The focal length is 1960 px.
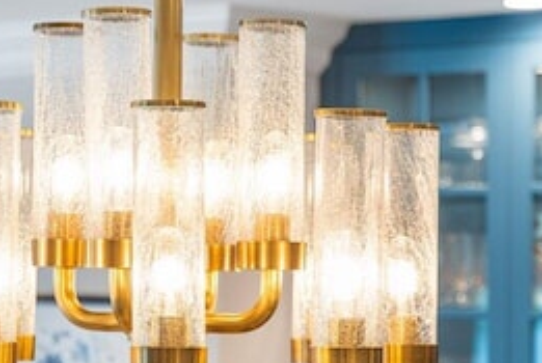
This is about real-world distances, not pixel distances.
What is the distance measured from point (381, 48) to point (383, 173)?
223 cm

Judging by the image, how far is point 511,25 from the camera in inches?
169

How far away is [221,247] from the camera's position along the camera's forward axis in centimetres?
233

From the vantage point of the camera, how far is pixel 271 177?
2.32m

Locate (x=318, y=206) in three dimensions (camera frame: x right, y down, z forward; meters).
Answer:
(0.06, 0.03, 2.25)

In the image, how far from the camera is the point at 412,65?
4.43m

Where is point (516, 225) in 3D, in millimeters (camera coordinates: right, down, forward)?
(538, 96, 4284)

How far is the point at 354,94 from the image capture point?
4503mm

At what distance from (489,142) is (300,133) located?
2.04 meters

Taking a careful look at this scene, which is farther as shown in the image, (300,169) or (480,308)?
(480,308)

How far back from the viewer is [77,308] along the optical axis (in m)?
2.46

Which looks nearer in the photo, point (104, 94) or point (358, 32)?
point (104, 94)

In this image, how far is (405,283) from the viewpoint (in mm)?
2260

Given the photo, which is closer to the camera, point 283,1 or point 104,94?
point 104,94

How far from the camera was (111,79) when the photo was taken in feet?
7.61

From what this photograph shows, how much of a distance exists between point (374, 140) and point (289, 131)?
123 mm

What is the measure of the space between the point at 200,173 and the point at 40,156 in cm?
24

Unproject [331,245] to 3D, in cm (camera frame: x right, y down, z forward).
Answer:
(7, 7, 224)

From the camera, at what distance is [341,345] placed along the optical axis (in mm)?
2212

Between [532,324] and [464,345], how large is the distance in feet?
0.61
